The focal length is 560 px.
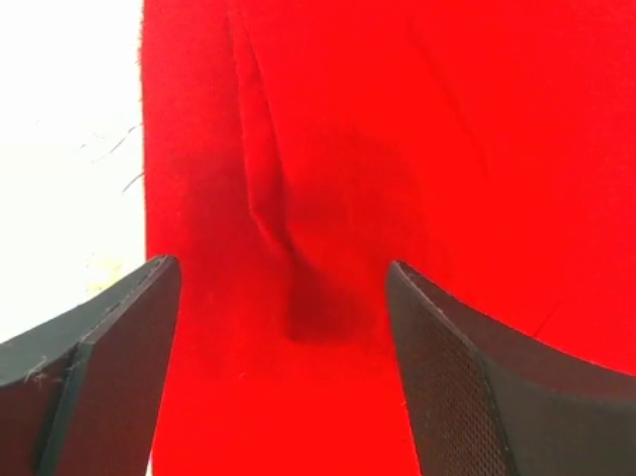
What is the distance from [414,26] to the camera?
16.6 centimetres

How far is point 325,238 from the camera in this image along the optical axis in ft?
0.61

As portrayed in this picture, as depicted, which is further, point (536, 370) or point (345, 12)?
point (345, 12)

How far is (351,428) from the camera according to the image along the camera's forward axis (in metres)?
0.20

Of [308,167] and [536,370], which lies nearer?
[536,370]

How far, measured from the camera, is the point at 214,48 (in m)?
0.18

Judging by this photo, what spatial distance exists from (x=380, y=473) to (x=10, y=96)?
0.629ft

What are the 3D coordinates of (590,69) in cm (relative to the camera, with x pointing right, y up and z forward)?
(8.1, 5.0, 16.7)

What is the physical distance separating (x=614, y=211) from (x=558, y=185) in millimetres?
19

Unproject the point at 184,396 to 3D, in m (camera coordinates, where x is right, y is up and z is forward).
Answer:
(-0.050, -0.059, 0.207)

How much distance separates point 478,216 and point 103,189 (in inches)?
5.15

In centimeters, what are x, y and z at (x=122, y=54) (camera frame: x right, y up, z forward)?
(-6.8, 6.3, 18.4)

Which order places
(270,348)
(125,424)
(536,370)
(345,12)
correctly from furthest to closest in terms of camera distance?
(270,348) > (345,12) > (125,424) > (536,370)

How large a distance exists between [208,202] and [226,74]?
44 mm

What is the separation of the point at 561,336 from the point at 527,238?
0.113 ft

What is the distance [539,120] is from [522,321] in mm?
65

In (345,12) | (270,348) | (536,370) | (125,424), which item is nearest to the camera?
(536,370)

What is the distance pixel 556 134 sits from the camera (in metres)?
0.17

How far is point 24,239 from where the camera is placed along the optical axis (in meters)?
0.21

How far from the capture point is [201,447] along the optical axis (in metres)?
0.21

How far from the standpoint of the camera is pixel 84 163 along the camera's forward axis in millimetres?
195

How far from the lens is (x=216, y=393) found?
206 millimetres

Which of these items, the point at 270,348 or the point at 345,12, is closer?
the point at 345,12
